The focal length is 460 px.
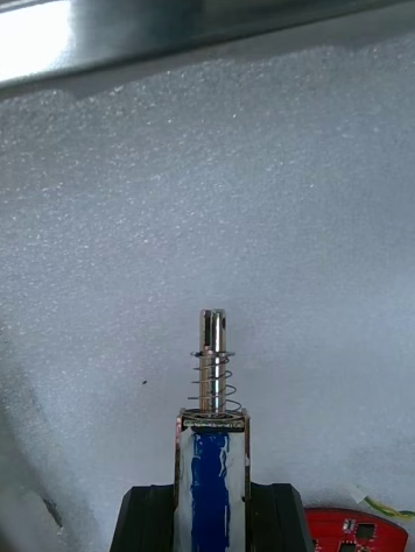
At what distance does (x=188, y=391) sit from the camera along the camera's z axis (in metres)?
0.123

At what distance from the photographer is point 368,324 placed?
0.120 meters

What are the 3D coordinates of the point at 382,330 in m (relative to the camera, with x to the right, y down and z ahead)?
(0.047, 0.015, 0.121)

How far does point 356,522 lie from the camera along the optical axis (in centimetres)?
14.2

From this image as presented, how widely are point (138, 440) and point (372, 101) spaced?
4.13 inches

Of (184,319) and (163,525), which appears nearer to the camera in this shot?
(163,525)

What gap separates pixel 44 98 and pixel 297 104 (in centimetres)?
5.4

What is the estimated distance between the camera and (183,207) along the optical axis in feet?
0.347

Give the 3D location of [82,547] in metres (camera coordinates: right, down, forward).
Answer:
(-0.039, 0.084, 0.140)

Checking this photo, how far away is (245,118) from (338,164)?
24mm

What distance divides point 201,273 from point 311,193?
0.106 feet

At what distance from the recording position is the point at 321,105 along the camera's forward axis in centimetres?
10.0

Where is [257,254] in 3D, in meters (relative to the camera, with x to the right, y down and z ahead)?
(0.012, -0.005, 0.111)

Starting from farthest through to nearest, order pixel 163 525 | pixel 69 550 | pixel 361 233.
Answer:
1. pixel 69 550
2. pixel 361 233
3. pixel 163 525

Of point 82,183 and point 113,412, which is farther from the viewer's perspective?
point 113,412

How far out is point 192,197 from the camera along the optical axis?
10.5cm

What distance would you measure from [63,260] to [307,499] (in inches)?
4.07

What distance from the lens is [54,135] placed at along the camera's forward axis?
0.098 m

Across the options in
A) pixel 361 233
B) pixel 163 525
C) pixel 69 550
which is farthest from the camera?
pixel 69 550

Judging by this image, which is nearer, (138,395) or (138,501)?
(138,501)

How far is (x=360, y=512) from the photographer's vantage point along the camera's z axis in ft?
0.467

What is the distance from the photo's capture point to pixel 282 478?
137 mm

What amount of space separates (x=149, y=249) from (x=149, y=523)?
5.8 cm
